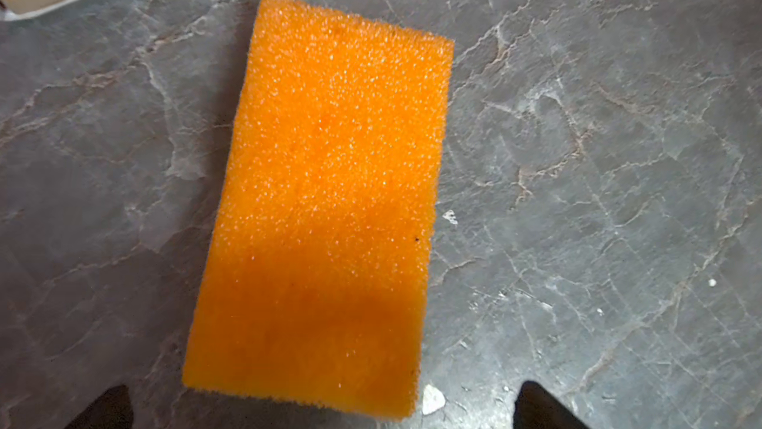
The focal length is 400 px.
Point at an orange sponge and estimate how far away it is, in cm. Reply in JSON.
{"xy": [324, 208], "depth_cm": 12.2}
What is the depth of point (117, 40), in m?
0.142
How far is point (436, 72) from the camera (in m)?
0.134
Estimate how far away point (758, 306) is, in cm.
16.0
